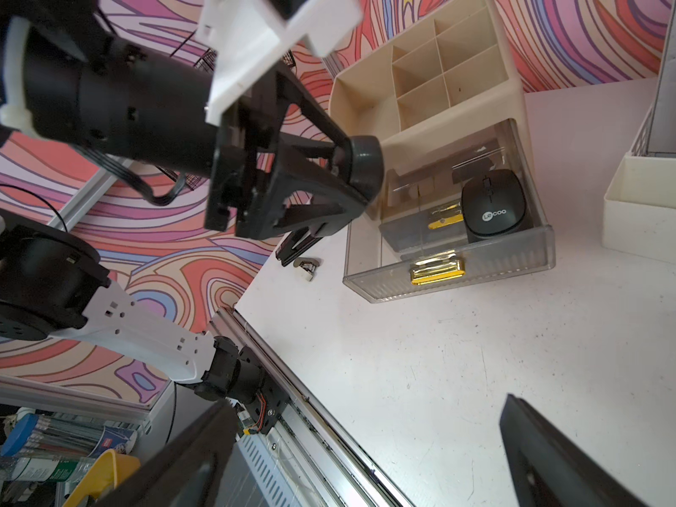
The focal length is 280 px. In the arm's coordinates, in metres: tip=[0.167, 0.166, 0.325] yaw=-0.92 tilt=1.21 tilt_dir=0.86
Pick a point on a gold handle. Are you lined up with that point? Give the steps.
Gold handle: pixel (437, 267)
Spot straight below the gripper: (512, 480)
Offset right in the image ≈ 0.000 m
Offset up in the image ≈ 0.139 m
Image right, in the arm's axes = (cos(yaw), sin(yaw)) = (cos(-0.92), sin(-0.92)) = (0.606, -0.796)
Image up, in the arm's axes = (-sin(yaw), cos(yaw)) = (0.796, 0.606)
Move = offset right × image right + offset up × image up = 0.000 × (0.606, -0.796) + 0.139 × (0.796, 0.606) = (0.111, 0.084) m
Goal = tip + move = (0.167, 0.166) + (0.111, 0.084) = (0.278, 0.250) m
Distance to move = √(0.111² + 0.084²) = 0.139 m
Lined up (within 0.02 m)? 0.139 ≥ 0.02, so no
